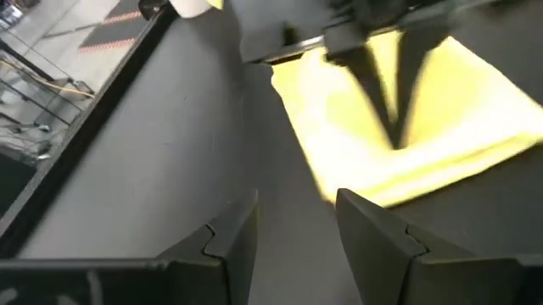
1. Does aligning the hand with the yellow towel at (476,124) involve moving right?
Yes
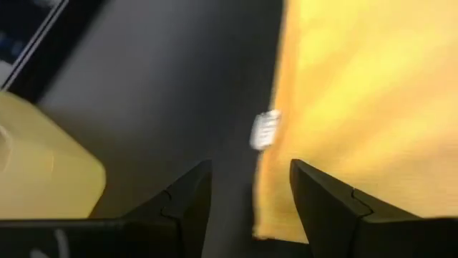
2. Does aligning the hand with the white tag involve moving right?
Yes
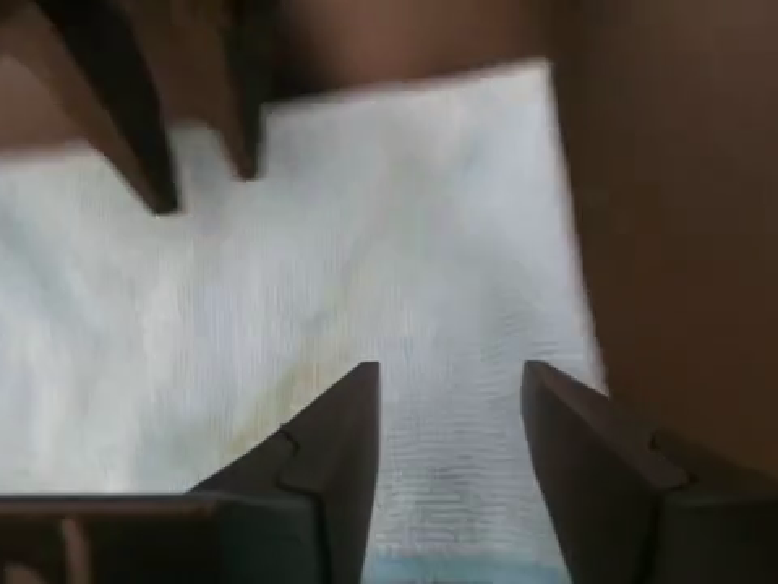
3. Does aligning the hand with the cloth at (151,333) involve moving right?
No
